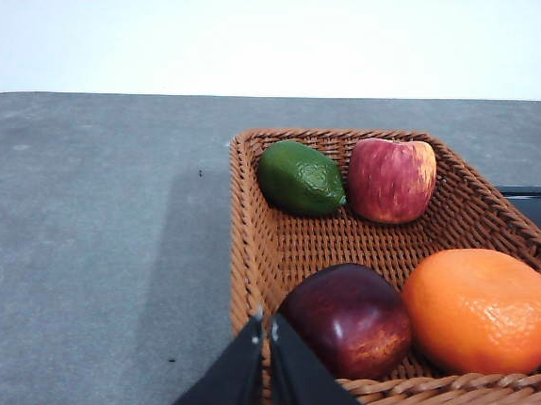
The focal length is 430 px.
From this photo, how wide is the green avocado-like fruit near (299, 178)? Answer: Around 5.6 cm across.
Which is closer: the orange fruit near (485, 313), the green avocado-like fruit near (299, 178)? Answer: The closer one is the orange fruit.
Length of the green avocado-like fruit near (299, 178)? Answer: About 8.1 cm, I think.
